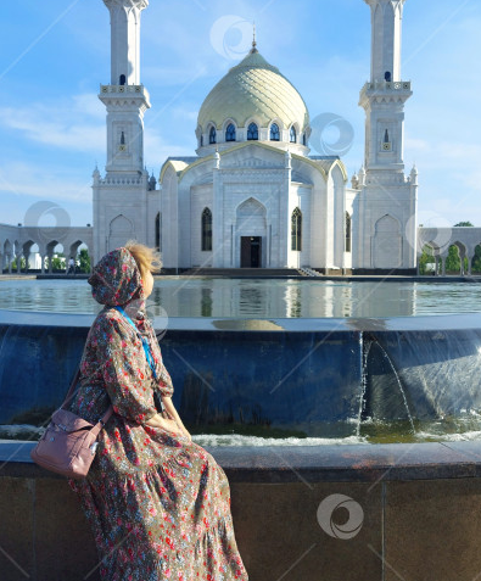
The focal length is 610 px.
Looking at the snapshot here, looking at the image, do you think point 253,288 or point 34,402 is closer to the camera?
point 34,402

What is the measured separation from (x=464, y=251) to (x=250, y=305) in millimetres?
44292

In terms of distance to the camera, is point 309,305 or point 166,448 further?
point 309,305

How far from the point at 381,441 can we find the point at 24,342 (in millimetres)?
3208

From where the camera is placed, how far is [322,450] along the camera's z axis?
121 inches

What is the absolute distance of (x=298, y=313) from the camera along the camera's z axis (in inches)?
359

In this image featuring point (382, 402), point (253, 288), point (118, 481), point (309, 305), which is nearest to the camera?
point (118, 481)

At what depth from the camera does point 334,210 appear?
3451cm

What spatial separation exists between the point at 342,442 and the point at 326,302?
6.79 meters

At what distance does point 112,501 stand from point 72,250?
2110 inches

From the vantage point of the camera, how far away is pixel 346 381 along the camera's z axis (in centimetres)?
531

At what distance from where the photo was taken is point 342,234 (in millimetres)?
34725

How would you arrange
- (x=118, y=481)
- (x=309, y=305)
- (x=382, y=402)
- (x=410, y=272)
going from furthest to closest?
(x=410, y=272), (x=309, y=305), (x=382, y=402), (x=118, y=481)

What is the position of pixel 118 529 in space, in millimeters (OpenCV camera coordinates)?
(-480, 933, 2467)

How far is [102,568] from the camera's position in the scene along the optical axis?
257 cm

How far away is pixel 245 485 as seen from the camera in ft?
9.31

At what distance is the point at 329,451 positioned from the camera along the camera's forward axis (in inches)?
120

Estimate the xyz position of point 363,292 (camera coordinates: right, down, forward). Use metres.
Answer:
(3.02, 0.04, 15.32)

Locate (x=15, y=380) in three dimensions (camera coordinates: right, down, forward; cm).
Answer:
(-203, 81, 552)

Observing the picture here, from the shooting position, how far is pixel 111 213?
121ft

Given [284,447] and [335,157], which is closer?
[284,447]

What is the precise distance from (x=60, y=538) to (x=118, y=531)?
0.57 metres

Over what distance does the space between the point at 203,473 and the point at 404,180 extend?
35.6 m
